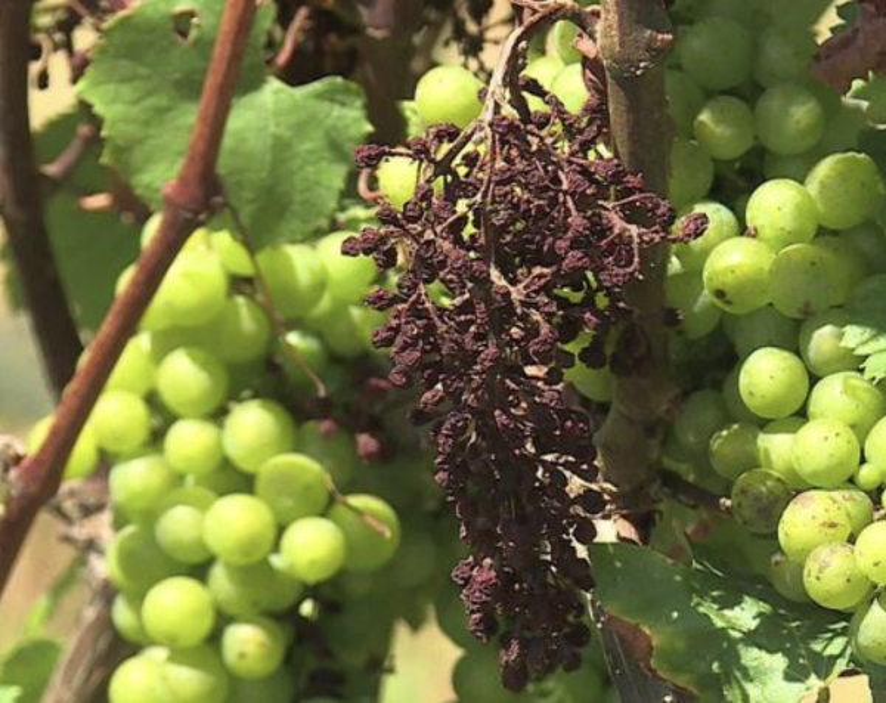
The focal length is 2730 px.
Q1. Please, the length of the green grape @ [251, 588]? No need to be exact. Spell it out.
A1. two centimetres

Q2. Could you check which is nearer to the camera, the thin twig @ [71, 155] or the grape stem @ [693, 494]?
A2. the grape stem

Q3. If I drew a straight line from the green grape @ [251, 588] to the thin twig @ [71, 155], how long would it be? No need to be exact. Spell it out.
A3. twelve centimetres

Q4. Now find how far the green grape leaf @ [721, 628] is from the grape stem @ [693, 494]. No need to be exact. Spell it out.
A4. three centimetres

